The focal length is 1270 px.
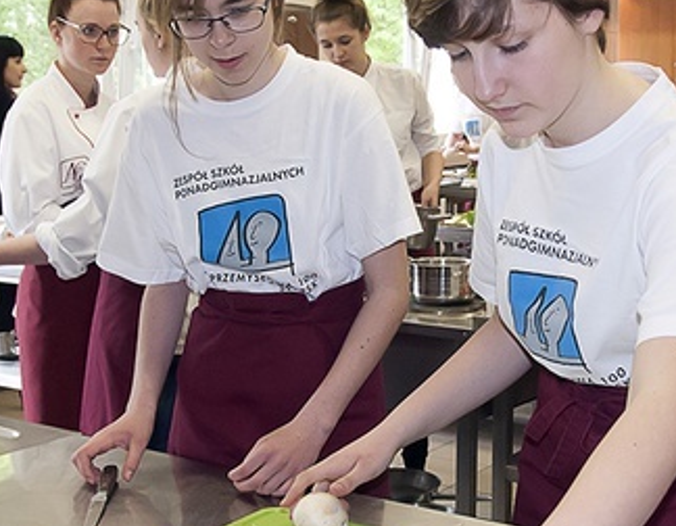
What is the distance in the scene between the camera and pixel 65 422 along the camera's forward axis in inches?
137

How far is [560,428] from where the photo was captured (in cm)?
157

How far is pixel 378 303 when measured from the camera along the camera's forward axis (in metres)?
1.98

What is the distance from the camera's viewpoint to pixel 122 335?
117 inches

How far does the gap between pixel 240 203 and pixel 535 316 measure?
64cm

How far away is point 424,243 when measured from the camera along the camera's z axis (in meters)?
5.00

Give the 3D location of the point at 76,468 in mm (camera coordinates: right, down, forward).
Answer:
(-363, 285, 1775)

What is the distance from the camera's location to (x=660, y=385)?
3.82ft

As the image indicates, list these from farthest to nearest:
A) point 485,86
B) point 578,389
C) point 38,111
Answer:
point 38,111 → point 578,389 → point 485,86

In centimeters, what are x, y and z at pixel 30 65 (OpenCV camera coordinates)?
(-149, -95, 625)

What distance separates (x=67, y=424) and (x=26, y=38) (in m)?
3.14

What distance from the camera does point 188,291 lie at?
215 cm

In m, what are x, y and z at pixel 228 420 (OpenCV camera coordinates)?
(-0.18, 0.26, 2.08)

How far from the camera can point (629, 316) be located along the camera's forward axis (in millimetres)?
1416

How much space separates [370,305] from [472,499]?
154 cm

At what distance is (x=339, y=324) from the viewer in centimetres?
206

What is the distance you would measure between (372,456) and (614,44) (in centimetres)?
812

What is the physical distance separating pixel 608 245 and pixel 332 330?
724mm

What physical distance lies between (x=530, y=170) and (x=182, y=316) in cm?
77

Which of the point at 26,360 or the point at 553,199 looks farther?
the point at 26,360

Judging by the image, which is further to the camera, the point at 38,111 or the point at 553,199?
the point at 38,111

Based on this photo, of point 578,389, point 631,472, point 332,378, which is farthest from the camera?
point 332,378
